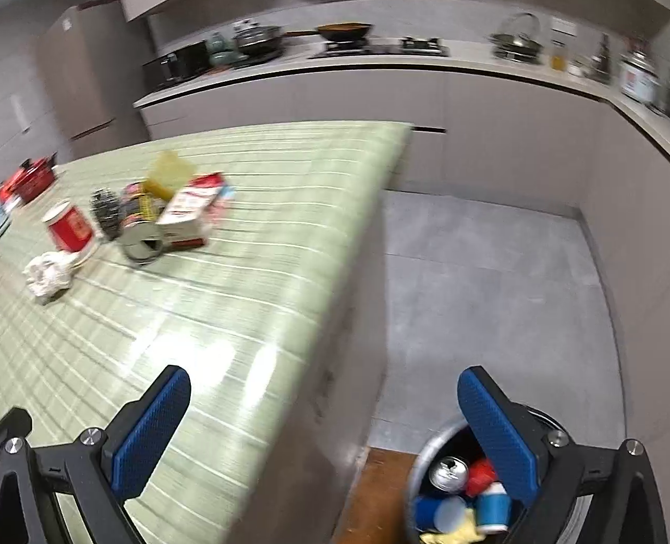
How do the red-white carton at <192, 210> and pixel <528, 328> compare, which is closer to the camera?
red-white carton at <192, 210>

What's farther from the viewpoint: the tipped can at <140, 229> or the kitchen counter at <372, 59>?
kitchen counter

Please report the distance between the lens and the metal trash bin at <424, 463>. Answer in cm. Digits only.
30.9

which of the yellow wrapper at <168, 170> and the wooden board at <372, 511> does the camera see from farther away
wooden board

the camera and the dark crinkled ball at <106, 210> less than 10 centimetres apart? Reply YES or NO.
NO

